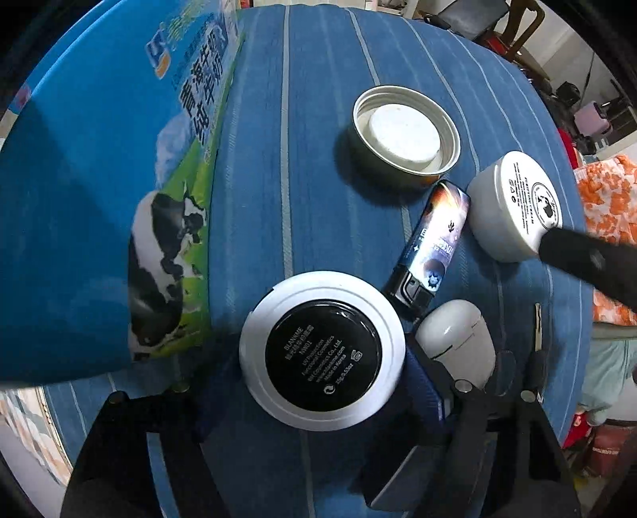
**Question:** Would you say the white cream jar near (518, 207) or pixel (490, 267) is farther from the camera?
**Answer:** pixel (490, 267)

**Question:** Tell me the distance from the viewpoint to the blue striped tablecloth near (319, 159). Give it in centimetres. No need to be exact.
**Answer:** 17

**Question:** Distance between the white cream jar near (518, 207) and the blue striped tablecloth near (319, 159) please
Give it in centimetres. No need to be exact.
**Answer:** 15

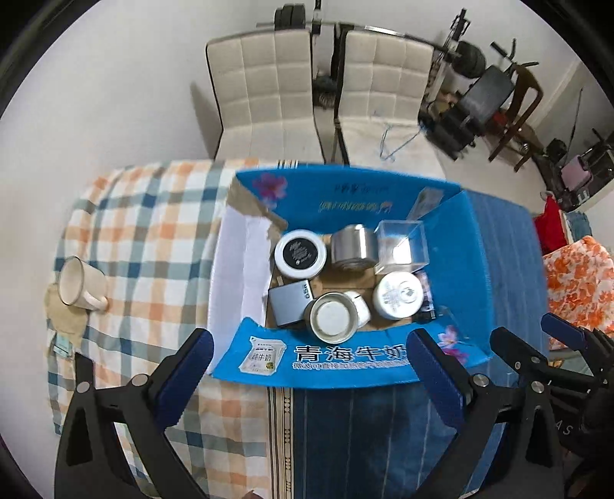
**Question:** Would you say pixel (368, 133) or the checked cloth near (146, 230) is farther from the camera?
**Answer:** pixel (368, 133)

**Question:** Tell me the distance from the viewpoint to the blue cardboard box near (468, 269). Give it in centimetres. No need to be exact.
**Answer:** 24

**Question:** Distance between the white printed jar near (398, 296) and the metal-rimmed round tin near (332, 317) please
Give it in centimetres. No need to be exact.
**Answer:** 9

